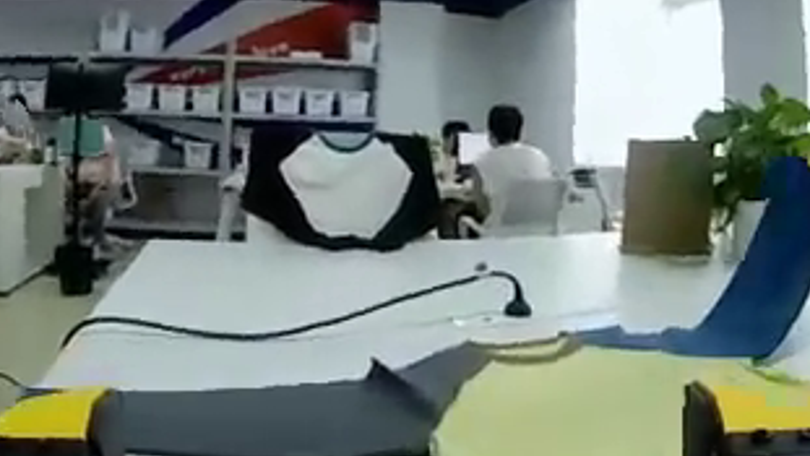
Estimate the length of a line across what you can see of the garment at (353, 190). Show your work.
True size ~ 46.3 cm
Edges: (247, 181), (438, 198)
Size in the image = sqrt((438 - 247)**2 + (198 - 181)**2) = 192 px
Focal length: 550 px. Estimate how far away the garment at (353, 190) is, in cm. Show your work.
Depth = focal length * true size / size in the image = 550 * 46.3 / 192 = 132.6 cm
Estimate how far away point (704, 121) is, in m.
1.082
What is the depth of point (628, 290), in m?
0.814
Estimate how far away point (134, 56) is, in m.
4.894
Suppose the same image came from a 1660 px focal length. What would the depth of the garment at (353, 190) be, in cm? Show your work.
Depth = focal length * true size / size in the image = 1660 * 46.3 / 192 = 400.3 cm
